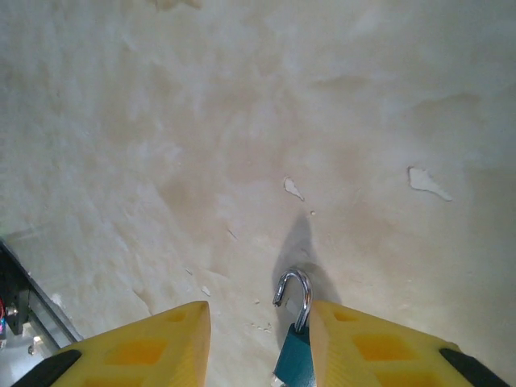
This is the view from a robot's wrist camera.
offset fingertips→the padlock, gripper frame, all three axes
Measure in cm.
right by 1 centimeter / down by 5 centimeters / forward by 2 centimeters
